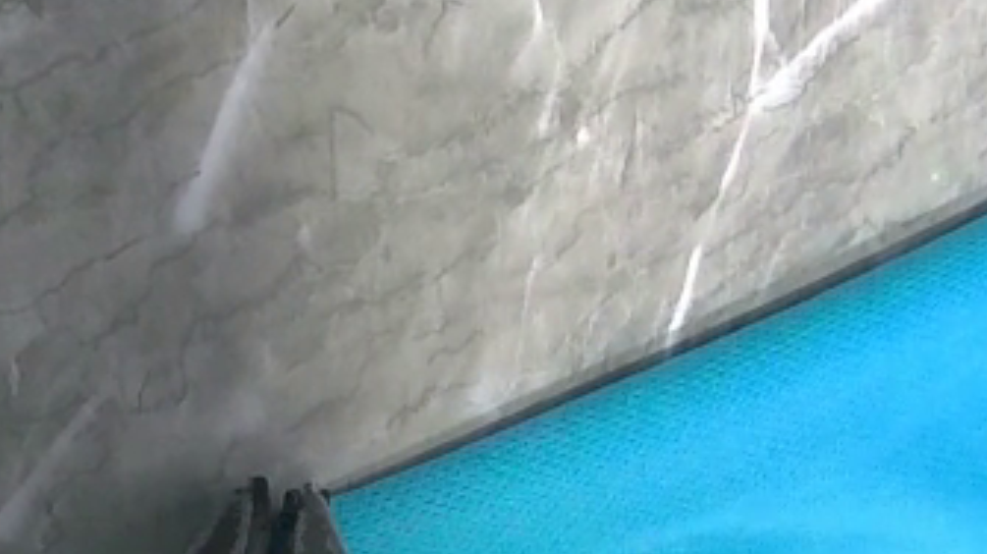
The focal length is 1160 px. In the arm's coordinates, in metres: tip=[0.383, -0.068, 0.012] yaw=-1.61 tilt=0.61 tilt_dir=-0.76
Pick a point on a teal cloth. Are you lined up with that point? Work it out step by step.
Teal cloth: at (935, 520)
Going straight down, the gripper lands at: (268, 500)
Offset right in the picture ≈ 0.124 m
Offset up in the picture ≈ -0.030 m
Picture right, in the arm's axes = (cos(yaw), sin(yaw)) = (cos(-1.61), sin(-1.61)) = (-0.039, -0.999)
Picture up, in the arm's axes = (-sin(yaw), cos(yaw)) = (0.999, -0.039)
Move = offset right × picture right + offset up × picture up = 0.124 × (-0.039, -0.999) + (-0.030) × (0.999, -0.039) = (-0.035, -0.123) m
New position = tip + move = (0.383, -0.068) + (-0.035, -0.123) = (0.348, -0.191) m
Length of the move = √((-0.035)² + (-0.123)²) = 0.128 m
Lined up (within 0.02 m)? 0.128 ≥ 0.02, so no
